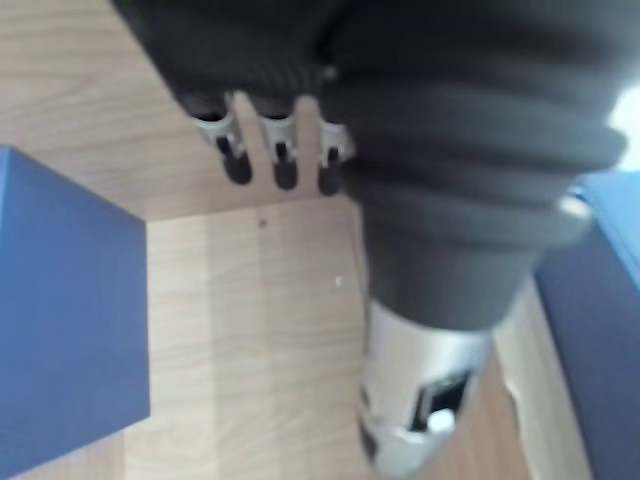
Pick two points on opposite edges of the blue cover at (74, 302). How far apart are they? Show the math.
Physical size ≈ 26.7 cm
Edge pixels: (74, 184), (74, 448)
Apparent size = 448 - 184 = 264 px
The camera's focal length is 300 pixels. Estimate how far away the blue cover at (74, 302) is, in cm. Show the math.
Distance from the camera = focal length × physical size / apparent size = 300 × 26.7 / 264 = 30.3 cm
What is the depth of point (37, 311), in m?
0.280
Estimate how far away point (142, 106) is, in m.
0.228
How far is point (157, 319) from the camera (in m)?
0.420
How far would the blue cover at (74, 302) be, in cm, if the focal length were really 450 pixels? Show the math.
Distance from the camera = focal length × physical size / apparent size = 450 × 26.7 / 264 = 45.5 cm
